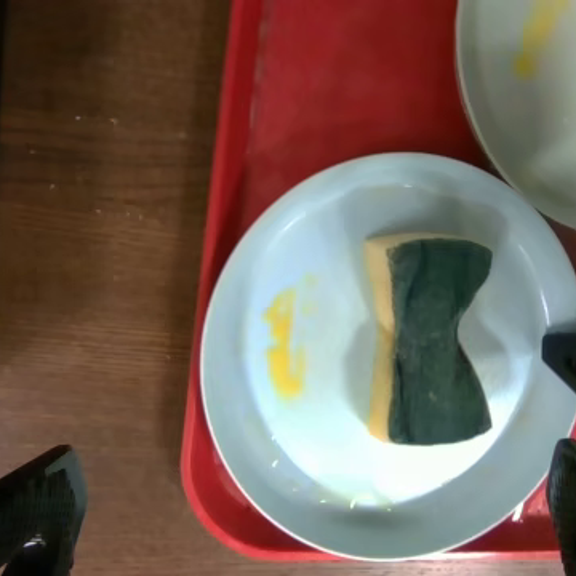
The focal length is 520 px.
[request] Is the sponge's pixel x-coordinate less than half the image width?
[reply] No
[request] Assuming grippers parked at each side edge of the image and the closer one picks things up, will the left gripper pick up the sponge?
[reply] No
